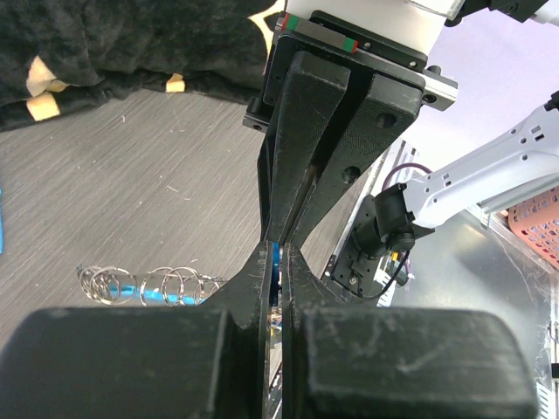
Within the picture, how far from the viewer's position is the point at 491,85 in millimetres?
641

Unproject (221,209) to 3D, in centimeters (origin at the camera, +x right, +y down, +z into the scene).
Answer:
(-9.0, -0.3, 53.0)

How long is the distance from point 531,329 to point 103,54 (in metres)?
0.91

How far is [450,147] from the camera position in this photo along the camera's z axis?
2.509 feet

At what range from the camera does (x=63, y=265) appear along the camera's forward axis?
41.1cm

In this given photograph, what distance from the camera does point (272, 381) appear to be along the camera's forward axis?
0.367ft

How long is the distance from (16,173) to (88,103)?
0.445 feet

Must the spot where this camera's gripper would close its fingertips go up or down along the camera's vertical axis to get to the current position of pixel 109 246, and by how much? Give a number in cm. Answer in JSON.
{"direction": "down", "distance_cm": 2.9}

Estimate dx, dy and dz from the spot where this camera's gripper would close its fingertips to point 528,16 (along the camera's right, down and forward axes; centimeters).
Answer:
(14.1, -12.6, 4.0)

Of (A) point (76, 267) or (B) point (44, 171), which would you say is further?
(B) point (44, 171)

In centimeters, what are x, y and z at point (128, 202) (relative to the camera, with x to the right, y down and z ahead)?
(-21.1, -1.1, 47.6)

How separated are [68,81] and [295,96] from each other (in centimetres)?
44.8

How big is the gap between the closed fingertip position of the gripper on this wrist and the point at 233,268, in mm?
361

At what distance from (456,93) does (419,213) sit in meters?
0.34

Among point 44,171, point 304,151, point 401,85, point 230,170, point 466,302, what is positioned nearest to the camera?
point 401,85

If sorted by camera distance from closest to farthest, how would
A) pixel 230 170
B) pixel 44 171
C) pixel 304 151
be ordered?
1. pixel 304 151
2. pixel 44 171
3. pixel 230 170

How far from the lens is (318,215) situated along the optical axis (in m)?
0.18

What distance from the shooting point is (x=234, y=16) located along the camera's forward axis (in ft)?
1.65

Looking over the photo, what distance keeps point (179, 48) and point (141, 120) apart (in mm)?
126

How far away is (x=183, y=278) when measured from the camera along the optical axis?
453 millimetres

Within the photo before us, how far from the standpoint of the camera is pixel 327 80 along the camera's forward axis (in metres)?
0.12

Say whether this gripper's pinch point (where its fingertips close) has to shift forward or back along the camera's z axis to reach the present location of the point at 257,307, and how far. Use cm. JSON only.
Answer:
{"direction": "back", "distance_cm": 7.0}

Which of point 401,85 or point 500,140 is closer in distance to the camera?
point 401,85

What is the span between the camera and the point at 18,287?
384 mm

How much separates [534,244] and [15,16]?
3.352 feet

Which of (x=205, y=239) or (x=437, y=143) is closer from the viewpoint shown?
(x=205, y=239)

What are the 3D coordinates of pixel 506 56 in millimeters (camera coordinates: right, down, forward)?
(399, -273, 597)
